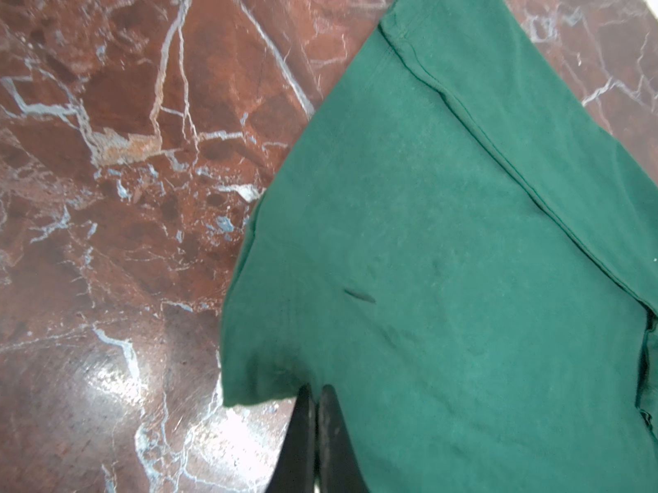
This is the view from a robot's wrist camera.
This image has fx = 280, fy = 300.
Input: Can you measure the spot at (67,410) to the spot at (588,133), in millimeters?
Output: Best guess: 435 mm.
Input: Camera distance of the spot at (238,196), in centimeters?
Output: Somewhere near 17.1 cm.
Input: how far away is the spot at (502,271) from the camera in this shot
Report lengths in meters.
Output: I'd say 0.211 m.
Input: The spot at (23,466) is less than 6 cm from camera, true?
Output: nope
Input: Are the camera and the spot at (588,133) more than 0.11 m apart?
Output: yep
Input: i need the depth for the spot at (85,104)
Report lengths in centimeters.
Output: Depth: 14.5 cm.
